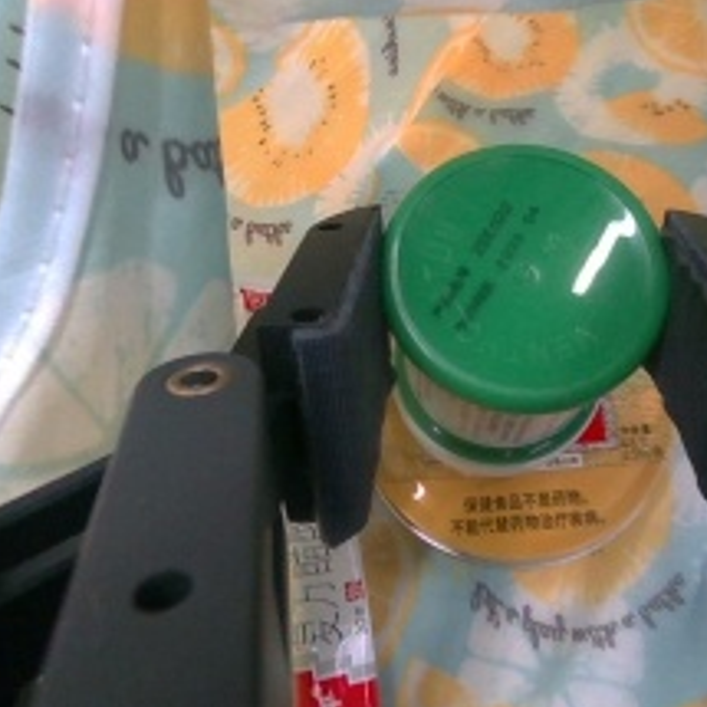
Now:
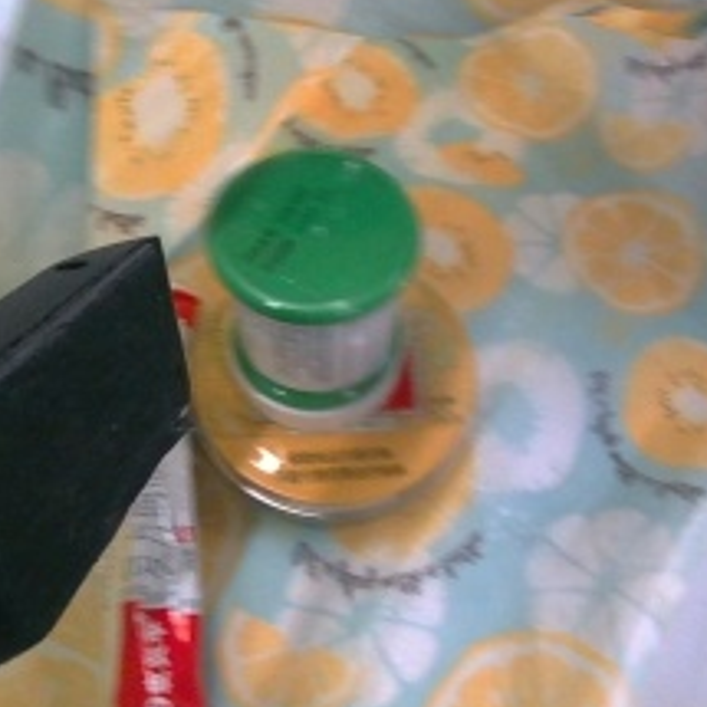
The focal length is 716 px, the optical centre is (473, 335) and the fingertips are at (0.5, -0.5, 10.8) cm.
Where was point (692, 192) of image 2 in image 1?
out of view
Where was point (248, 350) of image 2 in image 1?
[419, 396]
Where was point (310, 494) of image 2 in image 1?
[490, 545]
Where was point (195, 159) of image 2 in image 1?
[340, 151]
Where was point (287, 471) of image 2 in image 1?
[462, 520]
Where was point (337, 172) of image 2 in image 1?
[550, 178]
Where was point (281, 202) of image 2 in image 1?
[478, 225]
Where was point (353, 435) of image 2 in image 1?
[536, 476]
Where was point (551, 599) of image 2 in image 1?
out of view
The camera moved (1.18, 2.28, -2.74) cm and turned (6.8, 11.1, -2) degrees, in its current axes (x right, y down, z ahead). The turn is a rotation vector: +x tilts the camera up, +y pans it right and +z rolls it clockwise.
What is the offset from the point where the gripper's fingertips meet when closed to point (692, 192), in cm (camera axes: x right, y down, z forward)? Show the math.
Same point in image 1: out of view, so can't triangulate
Depth ≈ 24.2 cm
Right of the camera = (x - centre x) * depth / focal length = (692 - 473) * 24.2 / 716 = 7.4 cm
Down from the camera = (y - centre y) * depth / focal length = (192 - 335) * 24.2 / 716 = -4.8 cm
Offset = (right, down, depth) - fingertips = (7.4, -4.8, 24.2) - (0.5, -0.5, 10.8) = (6.9, -4.3, 13.4) cm
If I closed now, would that point be between the fingertips? no
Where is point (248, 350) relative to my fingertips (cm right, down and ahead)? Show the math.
Same point in image 1: (419, 396)
Lens distortion: small
With the camera's turn undone = (419, 396) rotated by (-6.8, -11.1, 2) degrees = (269, 482)
Disparity in y = 482 - 350 = 132 px
Pixels from centre = 482 - 335 = 147 px
Depth = (focal length * move down - pixels from centre * move ahead) / disparity = (716 * 2.28 - 147 * (-2.74)) / 132 = (1632.48 - (-402.78)) / 132 = 2035.26 / 132 = 15.4 cm
Right of the camera = (x - centre x) * depth / focal length = (248 - 473) * 15.4 / 716 = -4.8 cm
Down from the camera = (y - centre y) * depth / focal length = (350 - 335) * 15.4 / 716 = 0.3 cm
Offset = (right, down, depth) - fingertips = (-4.8, 0.3, 15.4) - (0.5, -0.5, 10.8) = (-5.3, 0.8, 4.6) cm
If I closed now, would that point be between the fingertips? no
